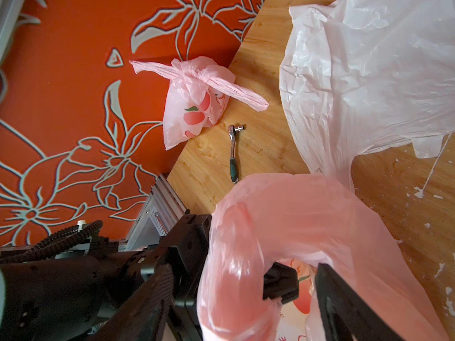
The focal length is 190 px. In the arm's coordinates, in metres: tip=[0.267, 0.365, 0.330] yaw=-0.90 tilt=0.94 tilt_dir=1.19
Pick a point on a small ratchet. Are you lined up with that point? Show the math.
Small ratchet: pixel (232, 159)
Where the gripper would land if lowered vertically: (343, 245)
Error right in the picture ≈ -0.235 m
Error up in the picture ≈ 0.189 m
Picture right, in the arm's axes = (cos(yaw), sin(yaw)) = (cos(-0.90), sin(-0.90)) = (0.622, -0.783)
Picture up, in the arm's axes = (-sin(yaw), cos(yaw)) = (0.783, 0.622)
Move = error right × picture right + error up × picture up = -0.235 × (0.622, -0.783) + 0.189 × (0.783, 0.622) = (0.002, 0.302) m
Goal = tip + move = (0.267, 0.365) + (0.002, 0.302) = (0.269, 0.667) m
Length of the move = √(0.002² + 0.302²) = 0.302 m
Lined up (within 0.02 m)? 0.302 ≥ 0.02, so no
